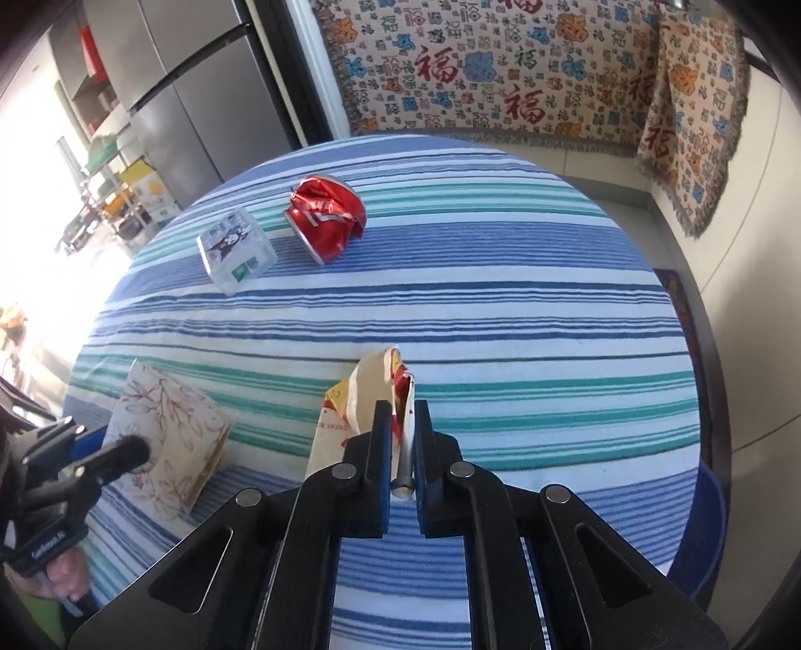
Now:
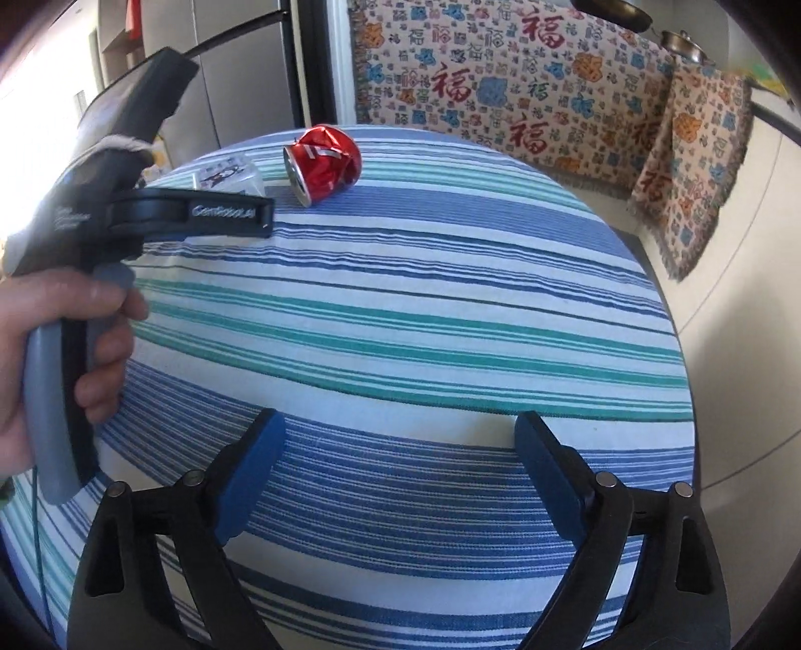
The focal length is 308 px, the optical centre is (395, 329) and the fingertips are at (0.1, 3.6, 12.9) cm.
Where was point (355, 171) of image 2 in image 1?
[364, 225]
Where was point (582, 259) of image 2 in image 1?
[597, 284]
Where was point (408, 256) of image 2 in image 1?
[428, 316]
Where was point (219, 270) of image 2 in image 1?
[250, 351]
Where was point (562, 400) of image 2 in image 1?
[576, 449]
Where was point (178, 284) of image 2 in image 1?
[215, 369]
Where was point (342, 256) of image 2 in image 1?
[367, 326]
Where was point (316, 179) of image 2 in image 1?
[324, 245]
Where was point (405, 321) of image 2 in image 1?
[434, 393]
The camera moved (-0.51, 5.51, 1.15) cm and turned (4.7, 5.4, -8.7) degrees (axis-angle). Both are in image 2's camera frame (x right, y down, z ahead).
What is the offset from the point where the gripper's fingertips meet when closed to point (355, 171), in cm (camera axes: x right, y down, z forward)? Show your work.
Same point in image 1: (364, 225)
Lens distortion: too large to triangulate
Depth ≈ 21.0 cm
Right of the camera ≈ -3.0 cm
Down from the camera ≈ -12.0 cm
From the fingertips = (right, down, depth) - fingertips = (-3.0, -12.0, 21.0) - (0.1, 3.6, 12.9) = (-3.1, -15.6, 8.1) cm
If I closed now, would that point be between the fingertips? no
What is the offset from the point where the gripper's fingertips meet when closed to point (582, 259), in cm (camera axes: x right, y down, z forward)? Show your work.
Same point in image 1: (597, 284)
Lens distortion: too large to triangulate
Depth ≈ 18.7 cm
Right of the camera ≈ 13.3 cm
Down from the camera ≈ -5.0 cm
From the fingertips = (right, down, depth) - fingertips = (13.3, -5.0, 18.7) - (0.1, 3.6, 12.9) = (13.2, -8.6, 5.8) cm
If I closed now, would that point be between the fingertips? no
